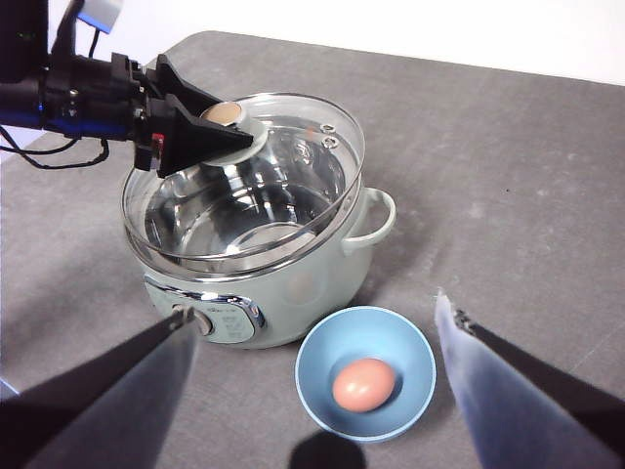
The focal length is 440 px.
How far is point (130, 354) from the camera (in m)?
0.096
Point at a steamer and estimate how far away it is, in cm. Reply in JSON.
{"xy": [294, 283], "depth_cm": 37.9}
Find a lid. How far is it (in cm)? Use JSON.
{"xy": [249, 176], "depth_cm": 51.8}
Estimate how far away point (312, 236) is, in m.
0.381
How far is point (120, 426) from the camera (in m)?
0.088
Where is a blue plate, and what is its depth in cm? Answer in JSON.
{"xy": [322, 357], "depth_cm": 41.8}
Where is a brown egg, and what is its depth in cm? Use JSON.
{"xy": [363, 384], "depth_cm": 38.4}
